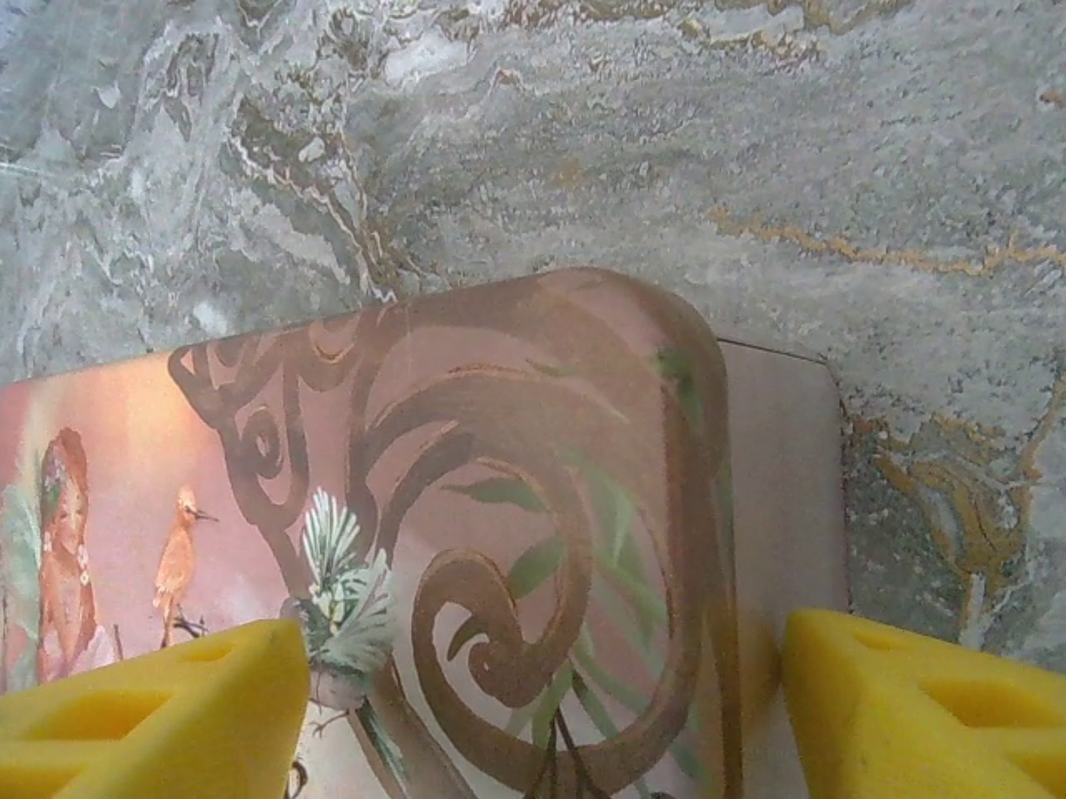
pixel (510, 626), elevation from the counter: 0.085 meters
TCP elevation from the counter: 0.071 meters
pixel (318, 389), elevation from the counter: 0.085 meters
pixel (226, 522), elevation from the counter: 0.085 meters
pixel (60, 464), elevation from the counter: 0.086 meters
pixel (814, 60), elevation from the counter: 0.000 meters
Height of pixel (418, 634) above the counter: 0.085 meters
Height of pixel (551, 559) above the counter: 0.086 meters
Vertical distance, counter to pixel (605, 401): 0.086 meters
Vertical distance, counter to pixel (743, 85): 0.000 meters
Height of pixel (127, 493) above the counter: 0.085 meters
